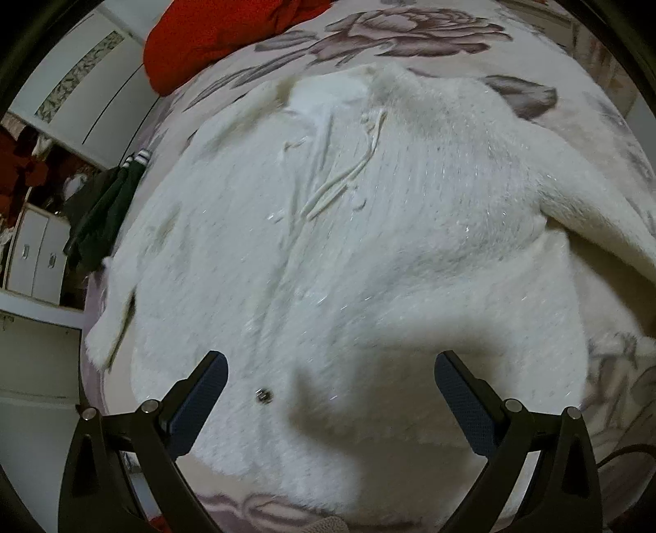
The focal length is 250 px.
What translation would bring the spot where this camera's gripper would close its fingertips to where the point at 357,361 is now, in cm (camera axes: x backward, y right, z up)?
(-7.3, 2.2, -3.4)

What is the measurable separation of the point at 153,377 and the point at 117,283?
226 millimetres

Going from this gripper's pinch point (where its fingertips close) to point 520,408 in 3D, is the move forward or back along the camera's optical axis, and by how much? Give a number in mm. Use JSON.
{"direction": "back", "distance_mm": 68}

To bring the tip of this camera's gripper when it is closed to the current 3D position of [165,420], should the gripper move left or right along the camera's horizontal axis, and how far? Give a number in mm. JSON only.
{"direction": "left", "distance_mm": 56}

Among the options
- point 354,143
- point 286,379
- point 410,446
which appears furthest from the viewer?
point 354,143

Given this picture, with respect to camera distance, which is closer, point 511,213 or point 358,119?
point 511,213

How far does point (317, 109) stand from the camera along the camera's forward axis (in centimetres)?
29.4

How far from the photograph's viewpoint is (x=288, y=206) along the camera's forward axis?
27.4 cm

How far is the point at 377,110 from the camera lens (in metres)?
0.259

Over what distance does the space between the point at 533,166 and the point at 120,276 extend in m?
0.629

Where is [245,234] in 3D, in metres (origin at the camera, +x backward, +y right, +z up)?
(-0.275, -0.100, 0.052)

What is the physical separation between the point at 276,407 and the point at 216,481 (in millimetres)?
182

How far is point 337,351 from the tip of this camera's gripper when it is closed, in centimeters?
8.3

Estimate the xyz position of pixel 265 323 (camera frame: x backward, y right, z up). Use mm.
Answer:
(-236, -65, -43)

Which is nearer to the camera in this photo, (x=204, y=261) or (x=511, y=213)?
(x=511, y=213)

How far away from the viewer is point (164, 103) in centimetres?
63.8

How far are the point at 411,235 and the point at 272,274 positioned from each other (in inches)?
5.60

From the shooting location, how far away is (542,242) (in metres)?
0.173

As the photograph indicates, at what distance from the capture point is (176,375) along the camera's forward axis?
24.3cm

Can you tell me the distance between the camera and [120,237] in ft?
1.488

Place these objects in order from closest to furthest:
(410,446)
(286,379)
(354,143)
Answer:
(410,446) < (286,379) < (354,143)

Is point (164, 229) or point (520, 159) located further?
point (164, 229)

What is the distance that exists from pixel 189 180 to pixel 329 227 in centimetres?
24.6

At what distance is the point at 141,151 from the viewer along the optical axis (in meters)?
0.486

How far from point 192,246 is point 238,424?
0.221m

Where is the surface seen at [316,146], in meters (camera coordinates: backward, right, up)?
(-0.284, -0.019, 0.167)

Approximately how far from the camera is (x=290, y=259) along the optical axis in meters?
0.251
